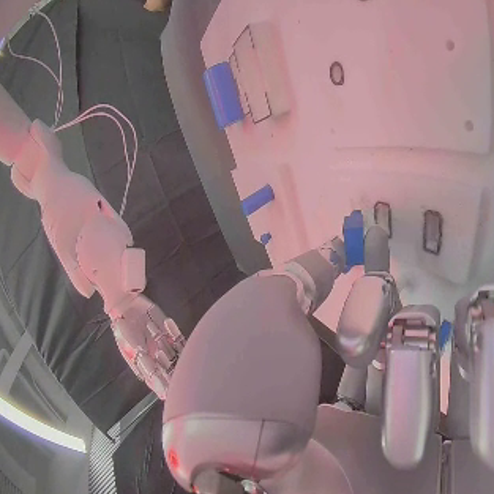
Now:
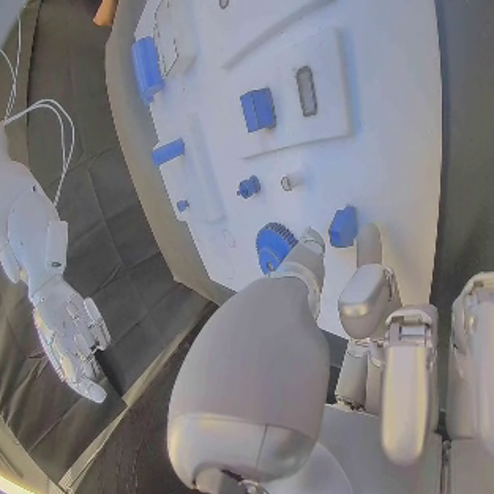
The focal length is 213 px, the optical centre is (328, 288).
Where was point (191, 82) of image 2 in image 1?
[282, 132]
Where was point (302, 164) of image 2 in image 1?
[408, 272]
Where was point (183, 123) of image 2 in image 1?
[272, 172]
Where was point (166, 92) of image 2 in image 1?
[248, 129]
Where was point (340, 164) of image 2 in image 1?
[446, 291]
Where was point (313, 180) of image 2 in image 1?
[416, 287]
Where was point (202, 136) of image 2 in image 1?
[295, 190]
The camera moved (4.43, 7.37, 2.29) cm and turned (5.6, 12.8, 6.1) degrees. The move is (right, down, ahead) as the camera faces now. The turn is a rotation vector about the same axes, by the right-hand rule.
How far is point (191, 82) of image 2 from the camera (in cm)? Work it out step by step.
Same point in image 1: (282, 132)
Lens distortion: too large to triangulate
Estimated depth ≈ 15.2 cm
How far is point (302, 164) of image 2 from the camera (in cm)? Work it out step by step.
Same point in image 1: (408, 272)
Lens distortion: too large to triangulate
Estimated depth ≈ 14.5 cm
